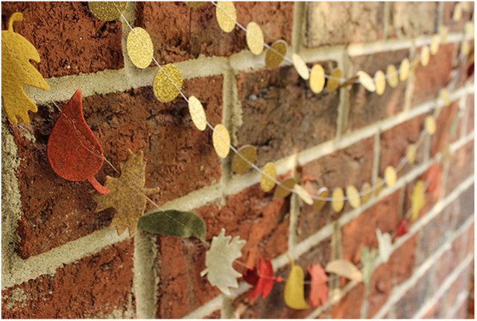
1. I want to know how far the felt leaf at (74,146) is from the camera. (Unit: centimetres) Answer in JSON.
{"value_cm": 30.8}
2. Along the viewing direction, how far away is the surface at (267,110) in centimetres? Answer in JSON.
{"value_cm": 42.6}
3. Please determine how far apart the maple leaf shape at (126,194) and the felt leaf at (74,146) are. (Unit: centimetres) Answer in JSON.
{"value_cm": 4.1}
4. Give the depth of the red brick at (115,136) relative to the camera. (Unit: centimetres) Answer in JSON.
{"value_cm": 33.6}
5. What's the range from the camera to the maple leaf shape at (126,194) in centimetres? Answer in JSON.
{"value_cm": 33.7}
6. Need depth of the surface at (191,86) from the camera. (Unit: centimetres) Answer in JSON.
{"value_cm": 36.6}
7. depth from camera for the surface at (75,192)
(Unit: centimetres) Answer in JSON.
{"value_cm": 32.5}
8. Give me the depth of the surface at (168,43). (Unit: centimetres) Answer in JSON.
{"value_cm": 34.9}
